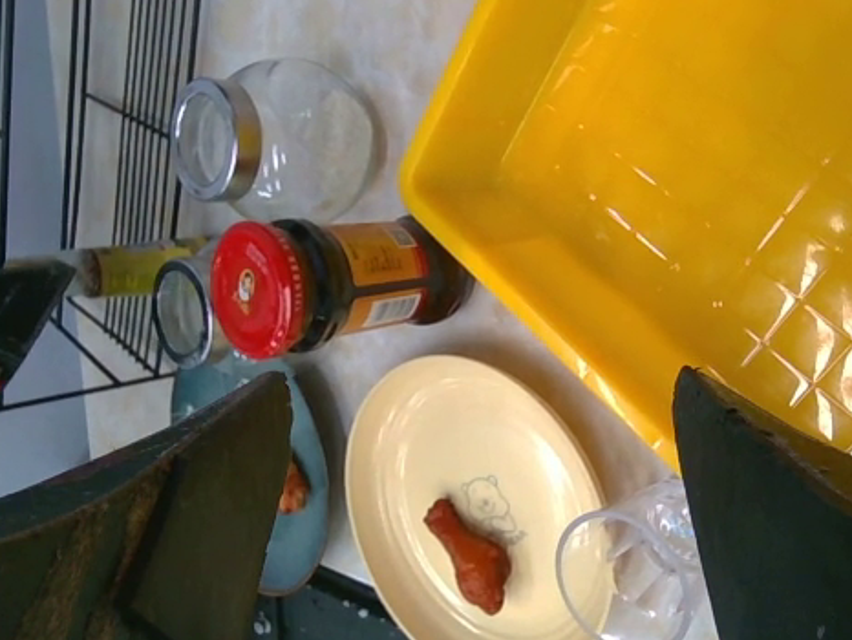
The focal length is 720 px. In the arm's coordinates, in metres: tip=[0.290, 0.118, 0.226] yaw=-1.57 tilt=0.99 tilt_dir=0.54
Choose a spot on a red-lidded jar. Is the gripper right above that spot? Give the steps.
Red-lidded jar: pixel (293, 282)
Spot straight below the gripper: (784, 307)
Offset right in the picture ≈ -0.176 m
Offset up in the picture ≈ 0.010 m
Picture right, in the arm's axes = (cos(yaw), sin(yaw)) = (cos(-1.57), sin(-1.57)) = (0.001, -1.000)
Picture up, in the arm's axes = (-sin(yaw), cos(yaw)) = (1.000, 0.001)
Move = offset right · picture right + offset up · picture up = -0.176 · (0.001, -1.000) + 0.010 · (1.000, 0.001) = (0.010, 0.176) m
Goal = tip + move = (0.290, 0.118) + (0.010, 0.176) = (0.300, 0.294) m
Distance to move = √(0.010² + 0.176²) = 0.176 m
Lined up (within 0.02 m)? 0.176 ≥ 0.02, so no
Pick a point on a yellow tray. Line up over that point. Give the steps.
Yellow tray: pixel (752, 125)
Spot straight below the gripper: (784, 307)
Offset right in the picture ≈ -0.015 m
Offset up in the picture ≈ 0.081 m
Picture right, in the arm's axes = (cos(yaw), sin(yaw)) = (cos(-1.57), sin(-1.57)) = (0.001, -1.000)
Picture up, in the arm's axes = (-sin(yaw), cos(yaw)) = (1.000, 0.001)
Move = offset right · picture right + offset up · picture up = -0.015 · (0.001, -1.000) + 0.081 · (1.000, 0.001) = (0.081, 0.015) m
Goal = tip + move = (0.290, 0.118) + (0.081, 0.015) = (0.371, 0.133) m
Distance to move = √(0.081² + 0.015²) = 0.082 m
Lined up already (within 0.02 m)? 0.082 ≥ 0.02, so no
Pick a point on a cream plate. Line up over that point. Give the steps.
Cream plate: pixel (448, 428)
Spot straight below the gripper: (784, 307)
Offset right in the picture ≈ -0.196 m
Offset up in the picture ≈ -0.087 m
Picture right, in the arm's axes = (cos(yaw), sin(yaw)) = (cos(-1.57), sin(-1.57)) = (0.001, -1.000)
Picture up, in the arm's axes = (-sin(yaw), cos(yaw)) = (1.000, 0.001)
Move = offset right · picture right + offset up · picture up = -0.196 · (0.001, -1.000) + (-0.087) · (1.000, 0.001) = (-0.087, 0.196) m
Goal = tip + move = (0.290, 0.118) + (-0.087, 0.196) = (0.203, 0.314) m
Distance to move = √((-0.087)² + 0.196²) = 0.214 m
Lined up already (within 0.02 m)? 0.214 ≥ 0.02, so no
